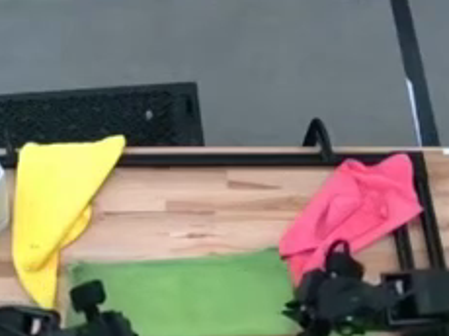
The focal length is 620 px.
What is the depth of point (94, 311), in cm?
97.5
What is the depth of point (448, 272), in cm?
80.4
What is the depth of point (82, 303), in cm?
97.1
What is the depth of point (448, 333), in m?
0.900
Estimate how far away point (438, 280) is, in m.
0.808
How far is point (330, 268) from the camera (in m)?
0.972
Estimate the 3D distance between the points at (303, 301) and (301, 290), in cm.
1.9
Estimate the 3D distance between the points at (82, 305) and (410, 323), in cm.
47.4
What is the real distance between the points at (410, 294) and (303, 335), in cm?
17.1
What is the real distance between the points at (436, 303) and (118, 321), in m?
0.429
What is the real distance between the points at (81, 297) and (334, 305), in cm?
38.4
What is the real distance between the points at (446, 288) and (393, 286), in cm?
6.6
